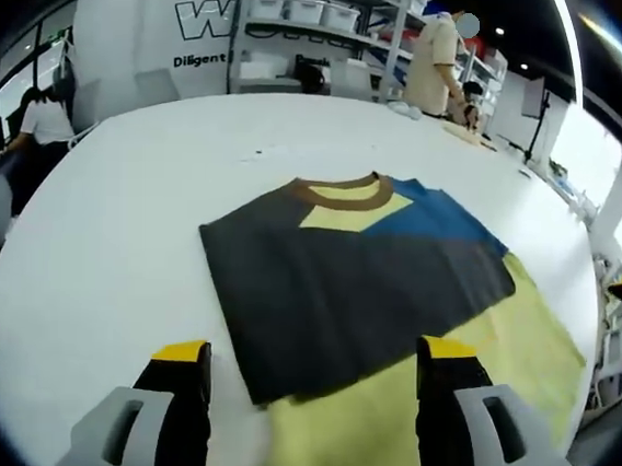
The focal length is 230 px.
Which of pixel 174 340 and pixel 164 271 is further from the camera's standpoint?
pixel 164 271

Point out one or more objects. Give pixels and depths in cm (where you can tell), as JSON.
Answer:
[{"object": "dark grey shirt", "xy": [338, 289], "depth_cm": 16.2}, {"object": "yellow-green template sheet", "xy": [523, 337]}, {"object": "white table", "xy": [98, 229]}, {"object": "person", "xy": [437, 66], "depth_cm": 87.8}]

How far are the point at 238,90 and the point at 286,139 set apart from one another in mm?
1585

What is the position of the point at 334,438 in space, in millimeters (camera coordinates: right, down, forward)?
(13, 112, 89)

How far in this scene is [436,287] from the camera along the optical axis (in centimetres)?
17.7

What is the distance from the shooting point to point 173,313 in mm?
132

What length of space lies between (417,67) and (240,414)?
1548 mm

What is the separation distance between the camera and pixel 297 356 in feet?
0.396

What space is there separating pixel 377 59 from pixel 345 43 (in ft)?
1.584

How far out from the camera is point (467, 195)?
1.145 feet

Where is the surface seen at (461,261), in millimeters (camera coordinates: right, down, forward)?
(158, 29, 205)

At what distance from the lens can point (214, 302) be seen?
0.145m

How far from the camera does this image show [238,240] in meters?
0.185

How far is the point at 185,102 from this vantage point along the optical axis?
61.0cm

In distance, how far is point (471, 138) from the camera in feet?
2.769

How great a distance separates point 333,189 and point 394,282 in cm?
13.7

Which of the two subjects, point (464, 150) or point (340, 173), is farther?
point (464, 150)

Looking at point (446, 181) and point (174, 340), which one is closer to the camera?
point (174, 340)
